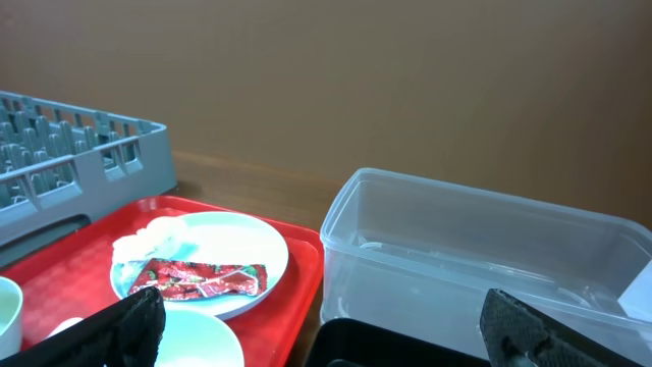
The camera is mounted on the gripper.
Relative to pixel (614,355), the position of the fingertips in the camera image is higher.
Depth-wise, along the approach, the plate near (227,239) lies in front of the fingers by 281 millimetres.
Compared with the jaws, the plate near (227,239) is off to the left.
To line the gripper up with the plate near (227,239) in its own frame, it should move 124 millimetres left and 169 millimetres down.
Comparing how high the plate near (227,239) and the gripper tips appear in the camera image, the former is higher.
